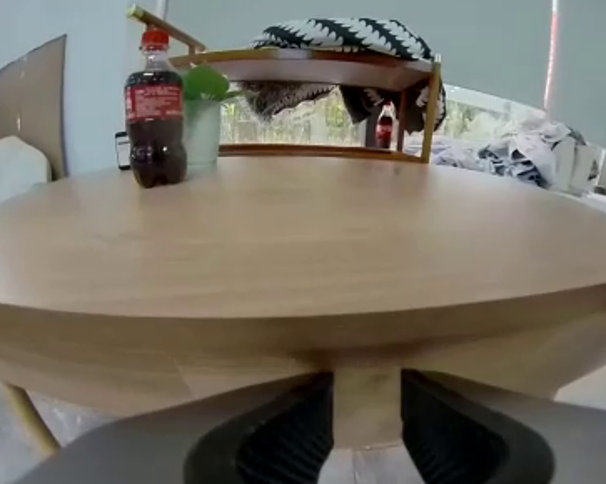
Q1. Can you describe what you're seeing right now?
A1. I see a light wooden table with a bottle of dark soda and a green plant in a pale container near its far left side, with a wooden-framed piece of furniture draped in patterned cloth behind it and my gripper fingers in the foreground.

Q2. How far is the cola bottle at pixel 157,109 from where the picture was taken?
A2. 0.231 m.

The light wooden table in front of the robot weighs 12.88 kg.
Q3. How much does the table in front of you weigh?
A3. 12.88 kg

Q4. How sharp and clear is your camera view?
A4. It's fairly soft and a little blurry, with fine details hard to make out.

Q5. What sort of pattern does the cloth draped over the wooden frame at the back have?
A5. It has a bold black-and-white pattern of jagged, leaf-like shapes.

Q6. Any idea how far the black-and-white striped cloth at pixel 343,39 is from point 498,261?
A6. 0.511 m.

